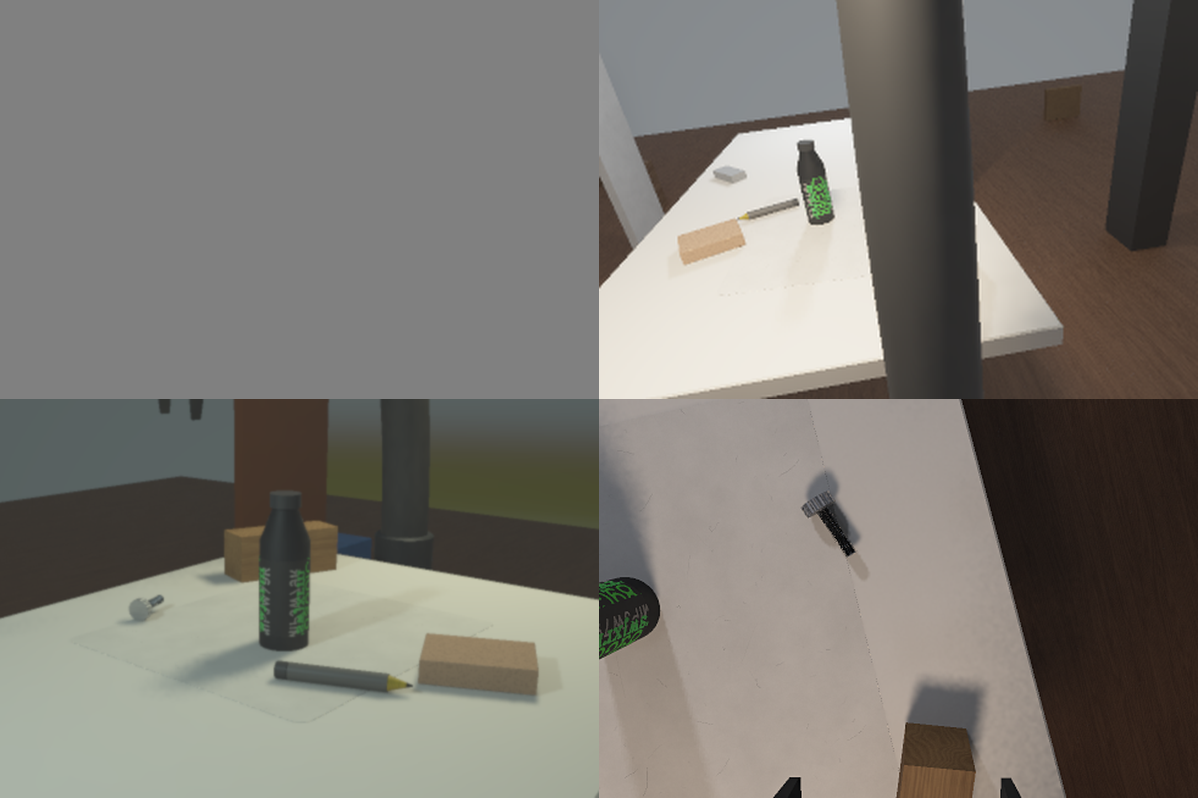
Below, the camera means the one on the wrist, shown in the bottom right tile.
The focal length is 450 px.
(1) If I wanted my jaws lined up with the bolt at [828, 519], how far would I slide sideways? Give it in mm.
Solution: left 67
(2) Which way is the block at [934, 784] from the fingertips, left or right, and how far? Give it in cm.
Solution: right 1.1
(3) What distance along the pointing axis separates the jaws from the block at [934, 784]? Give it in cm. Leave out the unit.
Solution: 15.0
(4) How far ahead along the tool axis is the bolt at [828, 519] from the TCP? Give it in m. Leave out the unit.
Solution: 0.190
